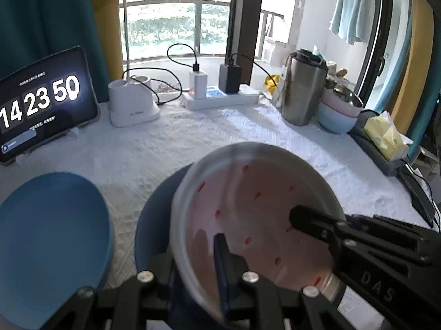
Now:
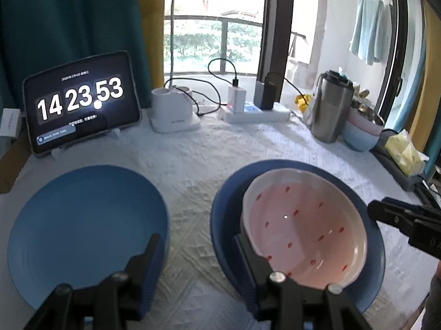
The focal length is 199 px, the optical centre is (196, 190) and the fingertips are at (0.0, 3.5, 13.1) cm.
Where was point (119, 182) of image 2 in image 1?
[71, 189]
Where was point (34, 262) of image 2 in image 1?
[6, 278]
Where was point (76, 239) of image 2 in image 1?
[39, 250]
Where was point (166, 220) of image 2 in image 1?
[108, 226]
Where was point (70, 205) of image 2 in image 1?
[30, 216]
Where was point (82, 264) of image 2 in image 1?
[46, 276]
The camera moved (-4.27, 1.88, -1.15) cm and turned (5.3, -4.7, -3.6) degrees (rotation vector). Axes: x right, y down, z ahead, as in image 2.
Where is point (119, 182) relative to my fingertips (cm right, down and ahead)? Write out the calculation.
In image 1: (71, 189)
Lens distortion: too large to triangulate
Estimated depth: about 23.7 cm
Right of the camera: about -9.6 cm
Down from the camera: about -0.9 cm
From the fingertips = (right, down, depth) - fingertips = (-9.6, -0.9, 23.7) - (0.0, 3.5, 13.1) = (-9.6, -4.4, 10.6) cm
Would the fingertips close on that exact spot? no
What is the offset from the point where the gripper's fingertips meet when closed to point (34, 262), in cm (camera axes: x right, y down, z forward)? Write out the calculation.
In image 1: (6, 278)
Lens distortion: too large to triangulate
Estimated depth: about 15.7 cm
Right of the camera: about -18.2 cm
Down from the camera: about 8.2 cm
From the fingertips = (right, down, depth) - fingertips = (-18.2, 8.2, 15.7) - (0.0, 3.5, 13.1) = (-18.2, 4.7, 2.6) cm
Would the fingertips close on that exact spot? no
